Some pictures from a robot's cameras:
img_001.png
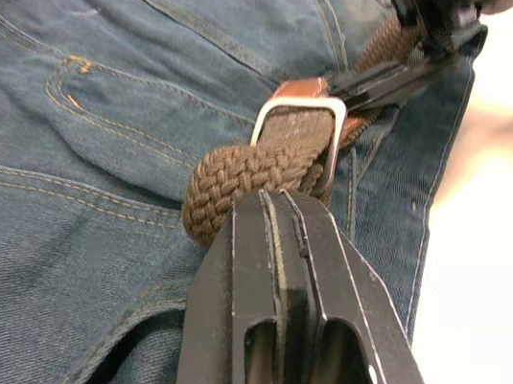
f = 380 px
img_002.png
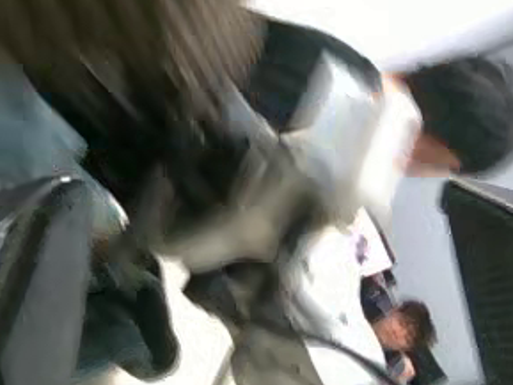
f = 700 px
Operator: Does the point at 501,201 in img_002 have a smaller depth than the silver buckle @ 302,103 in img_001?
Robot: Yes
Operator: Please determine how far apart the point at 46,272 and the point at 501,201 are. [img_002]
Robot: 55 millimeters
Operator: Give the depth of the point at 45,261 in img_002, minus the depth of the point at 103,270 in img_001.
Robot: -83 millimeters
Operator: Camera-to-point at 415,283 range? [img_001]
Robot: 176 millimeters
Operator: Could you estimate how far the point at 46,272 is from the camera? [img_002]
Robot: 72 millimeters
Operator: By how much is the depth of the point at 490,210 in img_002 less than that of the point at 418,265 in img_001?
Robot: 92 millimeters
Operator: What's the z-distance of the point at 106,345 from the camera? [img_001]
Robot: 135 millimeters
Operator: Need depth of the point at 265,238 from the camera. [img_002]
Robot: 234 millimeters
